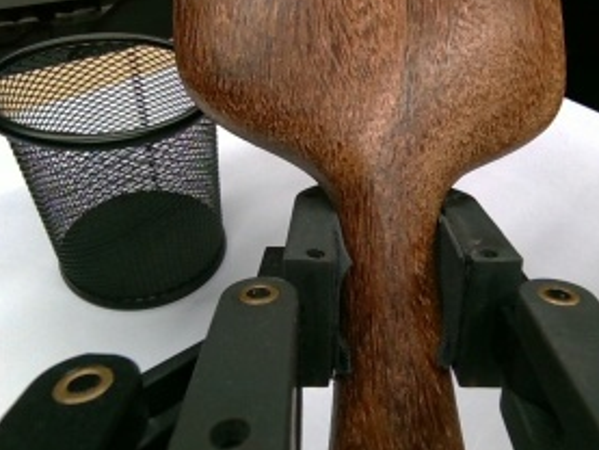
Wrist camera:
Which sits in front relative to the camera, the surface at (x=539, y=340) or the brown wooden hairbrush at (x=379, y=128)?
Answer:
The surface at (x=539, y=340)
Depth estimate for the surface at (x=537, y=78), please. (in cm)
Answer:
9.2 centimetres
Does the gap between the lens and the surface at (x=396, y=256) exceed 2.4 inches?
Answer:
Yes
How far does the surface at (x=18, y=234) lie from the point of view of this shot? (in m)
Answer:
0.268 metres
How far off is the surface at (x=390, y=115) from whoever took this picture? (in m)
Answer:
0.087 metres
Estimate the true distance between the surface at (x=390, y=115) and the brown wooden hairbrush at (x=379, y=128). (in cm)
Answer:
0.3 centimetres
